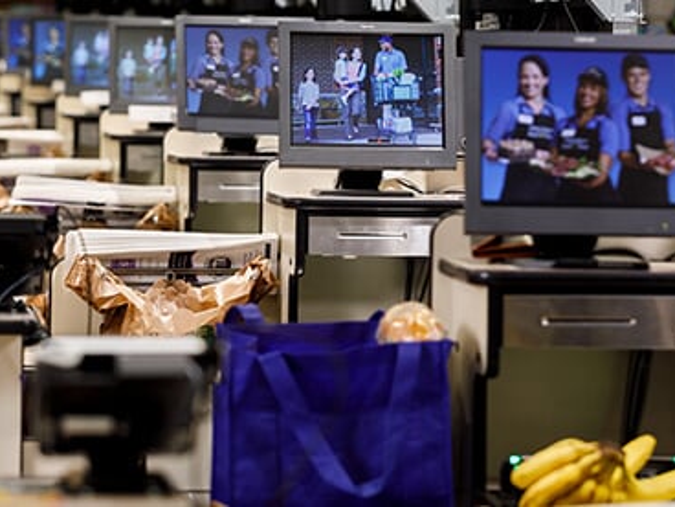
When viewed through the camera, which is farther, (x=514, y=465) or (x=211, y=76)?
(x=211, y=76)

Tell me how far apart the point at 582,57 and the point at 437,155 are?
164 cm

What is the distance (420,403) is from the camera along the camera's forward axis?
436 centimetres

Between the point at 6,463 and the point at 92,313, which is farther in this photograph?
the point at 92,313

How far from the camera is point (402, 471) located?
4.35 metres

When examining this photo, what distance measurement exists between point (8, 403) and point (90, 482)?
1174 millimetres

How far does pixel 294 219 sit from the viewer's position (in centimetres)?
607

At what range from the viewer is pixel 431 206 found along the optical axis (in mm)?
6057

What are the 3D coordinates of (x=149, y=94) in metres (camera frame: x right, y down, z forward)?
(-0.91, -0.77, 10.06)

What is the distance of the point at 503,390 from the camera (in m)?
5.13

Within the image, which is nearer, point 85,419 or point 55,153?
point 85,419

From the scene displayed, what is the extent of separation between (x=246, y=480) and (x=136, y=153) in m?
5.32

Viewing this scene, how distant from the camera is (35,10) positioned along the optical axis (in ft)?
71.0

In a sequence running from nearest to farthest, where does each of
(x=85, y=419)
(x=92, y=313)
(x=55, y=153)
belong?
1. (x=85, y=419)
2. (x=92, y=313)
3. (x=55, y=153)

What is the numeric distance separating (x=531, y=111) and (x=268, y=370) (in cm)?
83

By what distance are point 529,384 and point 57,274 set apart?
4.87 ft

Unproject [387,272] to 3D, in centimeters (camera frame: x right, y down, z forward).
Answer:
(17, 6, 682)

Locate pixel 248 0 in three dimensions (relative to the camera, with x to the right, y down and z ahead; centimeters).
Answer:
(-45, -128, 1051)

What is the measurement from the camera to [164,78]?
1008 centimetres

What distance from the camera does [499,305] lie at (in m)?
4.39

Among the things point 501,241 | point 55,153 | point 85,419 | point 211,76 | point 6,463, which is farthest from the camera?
point 55,153

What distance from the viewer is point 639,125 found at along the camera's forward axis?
15.1 feet

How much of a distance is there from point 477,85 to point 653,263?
598mm
